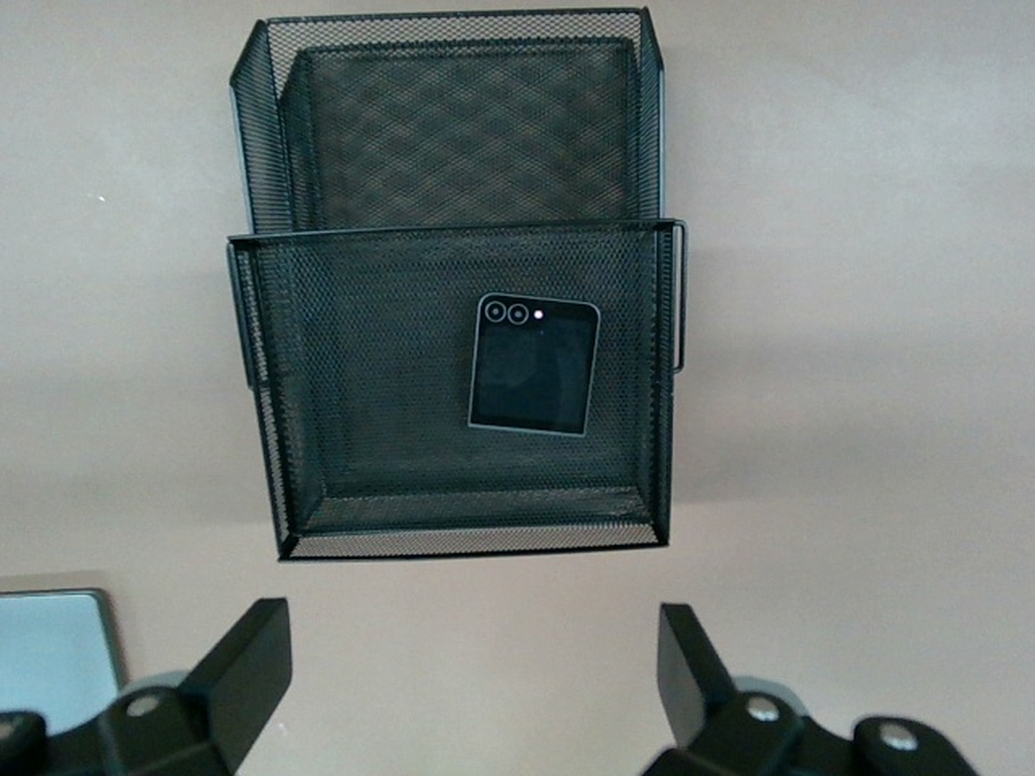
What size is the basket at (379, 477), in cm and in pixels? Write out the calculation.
Actual size ≈ 25.0 cm
Opposite edges: (256, 397), (671, 384)
Size in pixels = sqrt((671 - 256)^2 + (397 - 384)^2) = 415 px
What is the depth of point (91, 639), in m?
0.568
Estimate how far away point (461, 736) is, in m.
0.606
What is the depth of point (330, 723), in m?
0.600
